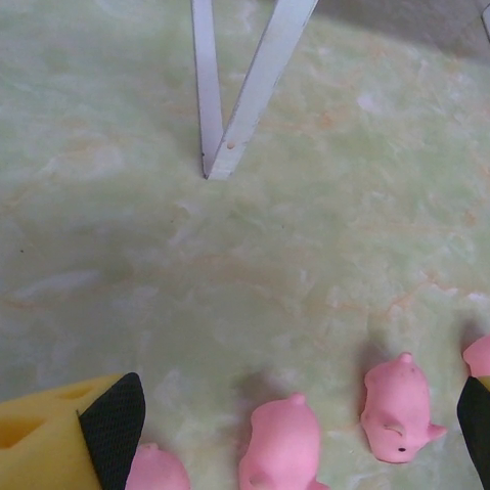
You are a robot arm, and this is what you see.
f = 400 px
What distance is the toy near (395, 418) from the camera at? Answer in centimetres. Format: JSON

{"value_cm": 17.9}

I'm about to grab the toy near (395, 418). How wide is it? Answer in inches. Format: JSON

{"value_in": 1.3}

